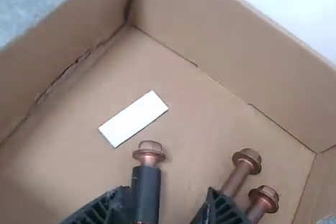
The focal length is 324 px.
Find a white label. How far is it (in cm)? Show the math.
Position in the image: (134, 119)
Opposite edges: (126, 107), (141, 129)
Size in pixels = sqrt((141 - 126)^2 + (129 - 107)^2) = 27 px
True size: about 1.8 cm
Distance from the camera = focal length * true size / size in pixels = 324 * 1.8 / 27 = 21.6 cm
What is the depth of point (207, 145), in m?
0.227
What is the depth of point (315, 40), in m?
0.223
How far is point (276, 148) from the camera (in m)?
0.244
